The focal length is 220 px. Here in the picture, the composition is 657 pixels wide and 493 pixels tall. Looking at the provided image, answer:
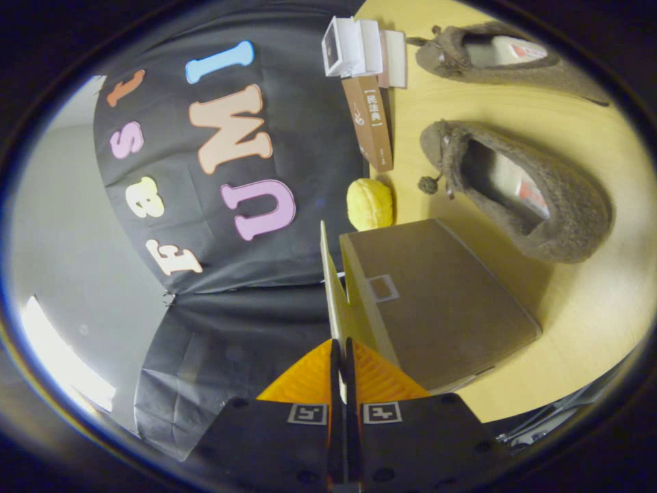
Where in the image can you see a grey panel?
[66,226]

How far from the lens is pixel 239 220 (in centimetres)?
102.5

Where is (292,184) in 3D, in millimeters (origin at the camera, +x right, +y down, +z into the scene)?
(-157, -304, 924)

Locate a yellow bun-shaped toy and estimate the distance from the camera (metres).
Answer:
(369, 203), 0.535 metres

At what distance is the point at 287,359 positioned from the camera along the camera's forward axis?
763 mm

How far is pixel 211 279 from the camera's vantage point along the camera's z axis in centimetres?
124.6

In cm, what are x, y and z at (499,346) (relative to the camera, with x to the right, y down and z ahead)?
(15.1, 10.2, 13.7)

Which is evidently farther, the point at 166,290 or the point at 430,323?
the point at 166,290

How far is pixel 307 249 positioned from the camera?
114.3 centimetres

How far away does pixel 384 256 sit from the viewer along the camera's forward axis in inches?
10.79

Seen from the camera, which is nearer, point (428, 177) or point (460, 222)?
point (428, 177)

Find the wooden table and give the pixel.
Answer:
(586, 329)

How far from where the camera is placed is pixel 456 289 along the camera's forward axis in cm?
20.8

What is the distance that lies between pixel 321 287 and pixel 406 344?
97.1 centimetres

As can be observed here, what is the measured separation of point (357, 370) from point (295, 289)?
41.94 inches

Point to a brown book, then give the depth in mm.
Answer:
[369, 123], 409 mm

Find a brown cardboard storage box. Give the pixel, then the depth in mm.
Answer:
[449, 308], 189 mm

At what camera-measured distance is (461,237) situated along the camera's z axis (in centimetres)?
30.3

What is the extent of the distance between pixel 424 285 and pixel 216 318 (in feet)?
3.651

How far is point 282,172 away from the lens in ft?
2.897

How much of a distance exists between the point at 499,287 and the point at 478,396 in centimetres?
32.5

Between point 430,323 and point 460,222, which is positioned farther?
point 460,222
